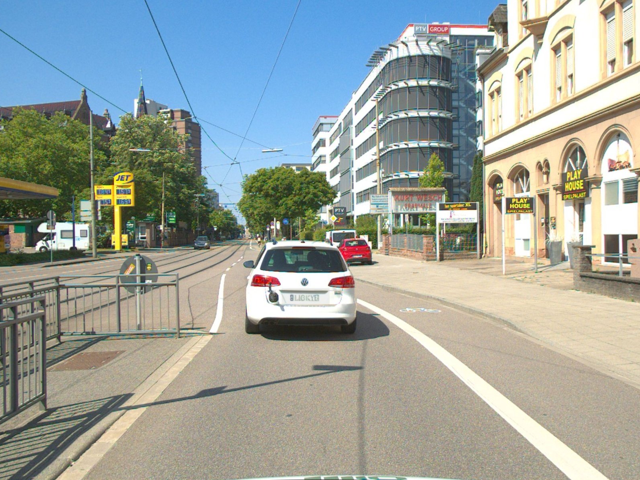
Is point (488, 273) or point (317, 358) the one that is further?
point (488, 273)

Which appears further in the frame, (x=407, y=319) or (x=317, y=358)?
(x=407, y=319)

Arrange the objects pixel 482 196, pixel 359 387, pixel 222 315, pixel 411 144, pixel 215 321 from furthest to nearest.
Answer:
pixel 411 144 → pixel 482 196 → pixel 222 315 → pixel 215 321 → pixel 359 387

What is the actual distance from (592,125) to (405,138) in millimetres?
48212

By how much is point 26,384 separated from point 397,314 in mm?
8478

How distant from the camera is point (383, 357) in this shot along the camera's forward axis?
27.0 ft

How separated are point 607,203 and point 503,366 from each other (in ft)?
49.6

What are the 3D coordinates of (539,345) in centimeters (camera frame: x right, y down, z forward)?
(314, 144, 927)

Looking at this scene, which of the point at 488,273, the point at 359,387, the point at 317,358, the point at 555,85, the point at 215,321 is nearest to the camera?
the point at 359,387

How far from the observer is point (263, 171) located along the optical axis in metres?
75.6

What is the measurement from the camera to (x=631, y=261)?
1507 centimetres

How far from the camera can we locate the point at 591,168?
21739 mm

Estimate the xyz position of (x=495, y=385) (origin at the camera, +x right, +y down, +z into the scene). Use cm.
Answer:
(182, 143, 670)

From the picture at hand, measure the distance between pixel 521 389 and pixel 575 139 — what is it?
59.7 feet

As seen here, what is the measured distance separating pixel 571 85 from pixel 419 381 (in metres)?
19.1

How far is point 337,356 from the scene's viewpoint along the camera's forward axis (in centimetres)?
828

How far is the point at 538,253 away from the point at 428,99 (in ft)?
147

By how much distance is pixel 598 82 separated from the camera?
20.6 metres

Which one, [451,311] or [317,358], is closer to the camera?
[317,358]

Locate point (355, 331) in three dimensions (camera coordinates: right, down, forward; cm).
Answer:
(54, 132, 979)

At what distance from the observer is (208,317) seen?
1222 centimetres

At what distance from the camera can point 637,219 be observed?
1843cm

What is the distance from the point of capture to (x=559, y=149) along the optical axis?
23959 mm
